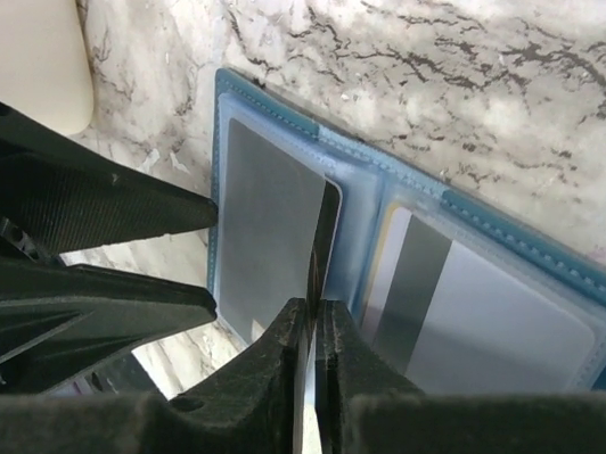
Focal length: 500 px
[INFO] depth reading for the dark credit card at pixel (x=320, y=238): 14.7 cm
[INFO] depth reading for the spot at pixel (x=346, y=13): 13.0 cm
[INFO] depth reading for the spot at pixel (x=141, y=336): 16.8 cm
